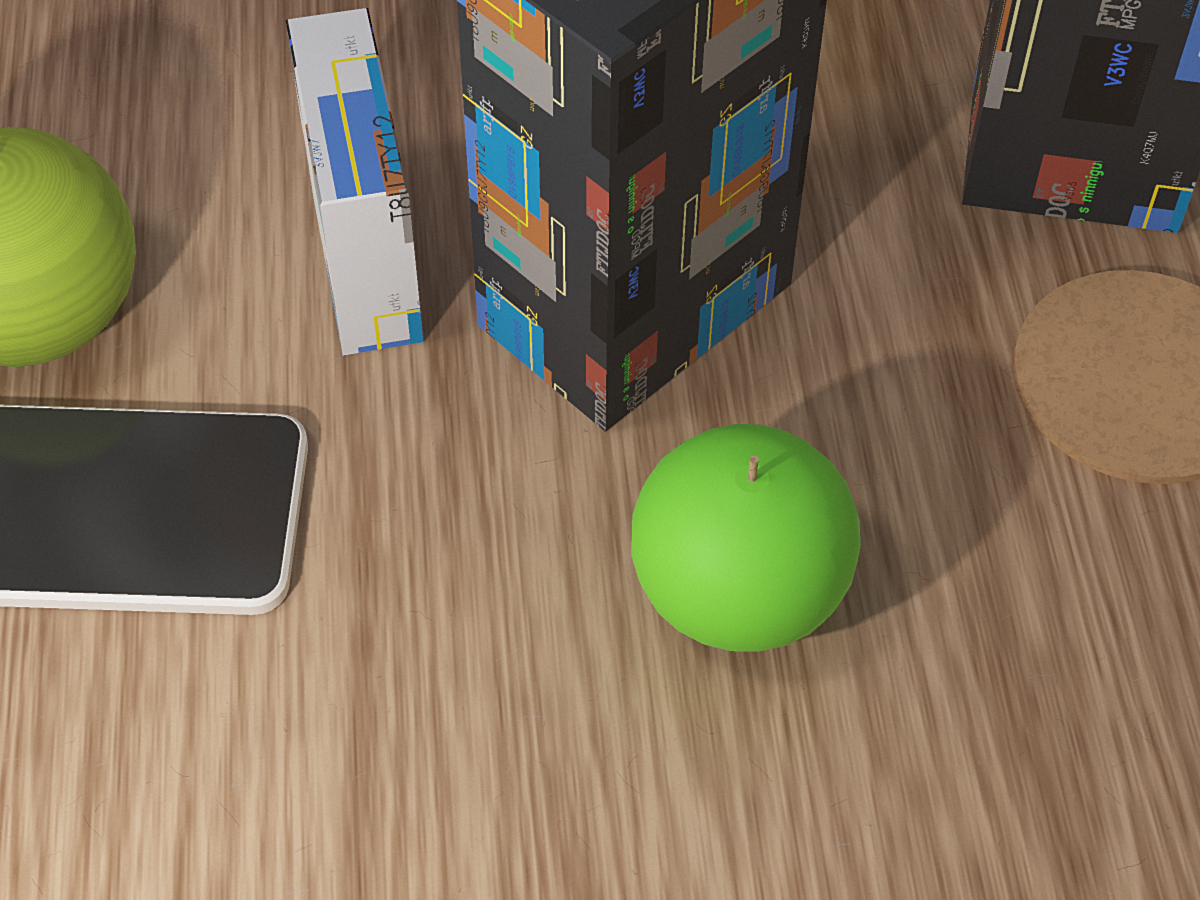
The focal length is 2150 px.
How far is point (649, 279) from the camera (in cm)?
68.0
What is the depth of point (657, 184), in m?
0.645
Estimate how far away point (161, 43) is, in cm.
83.1
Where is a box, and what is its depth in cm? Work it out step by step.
Location: (356, 180)
Endpoints: (328, 14), (388, 347)
Span in pixels = sqrt((388 - 328)**2 + (347 - 14)**2) = 338 px
Actual span ~ 11.5 cm
Distance = focal length * actual span / span in pixels = 2150 * 11.5 / 338 = 73.2 cm
